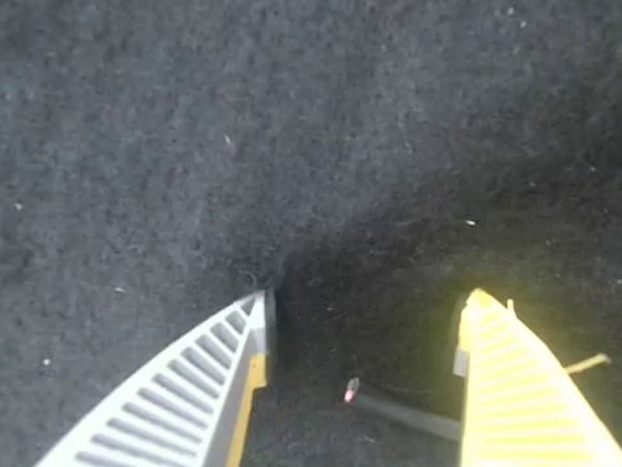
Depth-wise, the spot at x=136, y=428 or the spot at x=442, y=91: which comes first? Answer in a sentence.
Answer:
Looking at the spot at x=136, y=428 and the spot at x=442, y=91, the camera sits closer to the spot at x=136, y=428.
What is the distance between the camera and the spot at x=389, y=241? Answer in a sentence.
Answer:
Relative to the camera, the spot at x=389, y=241 sits at a depth of 4.5 inches.
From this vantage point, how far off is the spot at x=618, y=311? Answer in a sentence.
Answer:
From where the picture was taken, the spot at x=618, y=311 is about 4.6 inches away.
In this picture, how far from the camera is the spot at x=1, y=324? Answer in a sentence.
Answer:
From the lens, the spot at x=1, y=324 is about 4.8 inches away.
